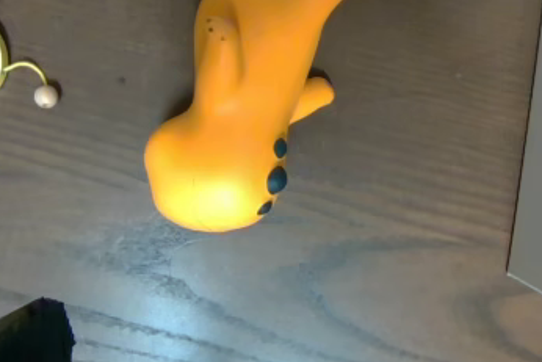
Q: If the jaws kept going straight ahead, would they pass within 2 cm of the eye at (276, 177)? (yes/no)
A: no
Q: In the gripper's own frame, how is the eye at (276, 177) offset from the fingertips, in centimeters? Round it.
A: left: 1, down: 4, forward: 13
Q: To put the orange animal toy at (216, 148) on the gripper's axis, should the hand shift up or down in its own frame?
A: down
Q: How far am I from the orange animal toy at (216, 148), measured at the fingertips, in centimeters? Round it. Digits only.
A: 14
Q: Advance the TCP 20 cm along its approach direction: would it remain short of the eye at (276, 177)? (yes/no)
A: no
